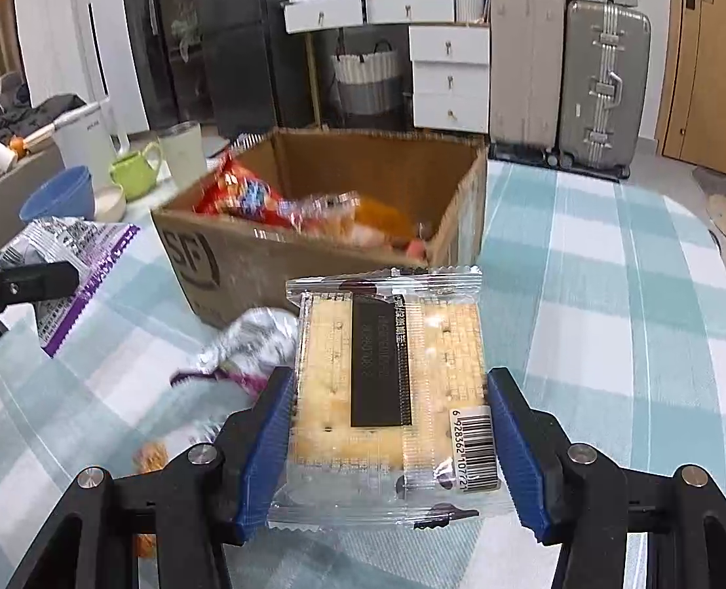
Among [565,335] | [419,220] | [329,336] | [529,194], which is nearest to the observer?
[329,336]

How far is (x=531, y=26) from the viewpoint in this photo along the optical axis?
152.1 centimetres

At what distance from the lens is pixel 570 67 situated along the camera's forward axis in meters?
1.566

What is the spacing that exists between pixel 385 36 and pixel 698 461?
2658 mm

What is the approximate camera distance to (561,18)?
4.675ft

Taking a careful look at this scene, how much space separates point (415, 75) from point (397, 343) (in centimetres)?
228.6

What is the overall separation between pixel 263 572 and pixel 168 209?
0.264 m

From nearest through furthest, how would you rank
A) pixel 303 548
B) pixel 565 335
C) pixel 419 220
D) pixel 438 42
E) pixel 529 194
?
pixel 303 548 < pixel 565 335 < pixel 419 220 < pixel 529 194 < pixel 438 42

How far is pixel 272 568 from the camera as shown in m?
0.192

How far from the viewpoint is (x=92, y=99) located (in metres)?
2.951

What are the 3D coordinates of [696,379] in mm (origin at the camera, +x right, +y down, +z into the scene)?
(274, 74, 245)

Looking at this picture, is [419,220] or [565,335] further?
[419,220]

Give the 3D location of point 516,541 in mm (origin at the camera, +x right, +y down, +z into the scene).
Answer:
(86, 144, 190)

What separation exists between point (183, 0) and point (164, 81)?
2.617 feet

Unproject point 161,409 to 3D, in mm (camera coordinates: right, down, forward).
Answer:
(-163, 93, 287)

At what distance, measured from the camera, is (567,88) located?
5.384 feet

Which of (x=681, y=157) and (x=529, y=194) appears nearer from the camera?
(x=529, y=194)

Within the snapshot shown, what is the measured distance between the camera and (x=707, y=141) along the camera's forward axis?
2017 mm

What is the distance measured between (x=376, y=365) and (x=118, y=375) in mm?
303

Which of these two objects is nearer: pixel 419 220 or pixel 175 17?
pixel 419 220

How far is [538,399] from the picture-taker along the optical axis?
0.263 metres

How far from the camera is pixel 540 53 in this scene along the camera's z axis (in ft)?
5.226

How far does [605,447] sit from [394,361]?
0.201 meters
